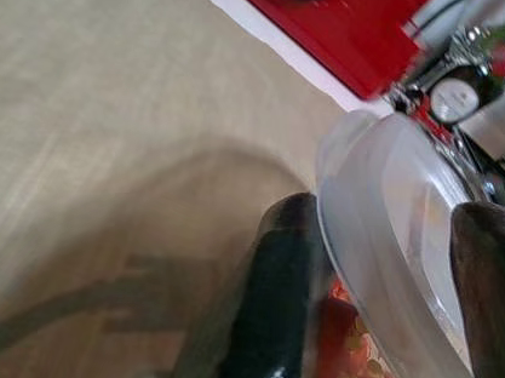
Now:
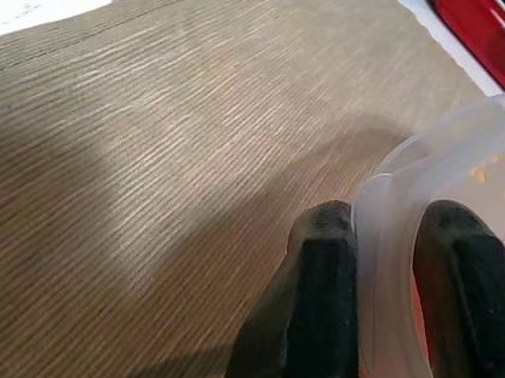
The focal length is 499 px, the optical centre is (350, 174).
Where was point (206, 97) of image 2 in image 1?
out of view
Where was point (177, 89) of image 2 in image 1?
out of view
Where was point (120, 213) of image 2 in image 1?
out of view
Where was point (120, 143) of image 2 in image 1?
out of view
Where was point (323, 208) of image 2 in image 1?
on the gripper
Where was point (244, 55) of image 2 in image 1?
out of view
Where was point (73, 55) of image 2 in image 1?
out of view
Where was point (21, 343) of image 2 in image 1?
out of view
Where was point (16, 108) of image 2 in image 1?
out of view
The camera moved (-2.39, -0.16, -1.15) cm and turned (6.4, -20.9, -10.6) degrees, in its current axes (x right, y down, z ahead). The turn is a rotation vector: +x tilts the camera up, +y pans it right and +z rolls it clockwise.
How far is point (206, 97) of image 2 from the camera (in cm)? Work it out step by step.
Same point in image 1: out of view, so can't triangulate
Depth by eye ~ 17.4 cm
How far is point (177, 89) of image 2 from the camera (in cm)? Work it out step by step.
Same point in image 1: out of view, so can't triangulate
Depth by eye ~ 16.5 cm
